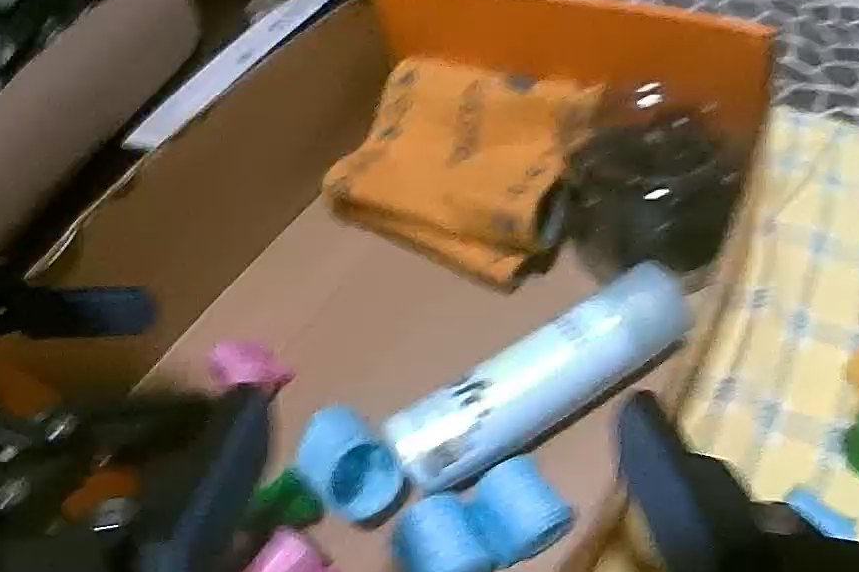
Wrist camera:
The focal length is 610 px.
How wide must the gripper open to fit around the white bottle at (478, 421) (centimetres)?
3.4 cm
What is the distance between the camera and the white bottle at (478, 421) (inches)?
8.1 in
